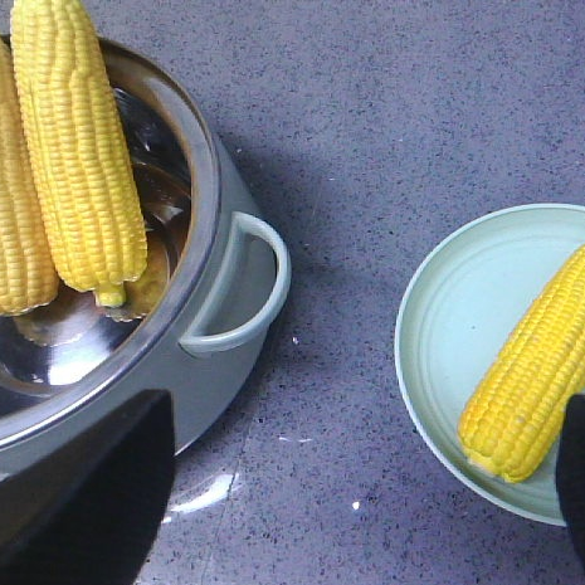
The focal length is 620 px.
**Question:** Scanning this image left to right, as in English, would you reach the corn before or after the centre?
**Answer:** after

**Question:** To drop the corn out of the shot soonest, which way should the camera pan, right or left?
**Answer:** left

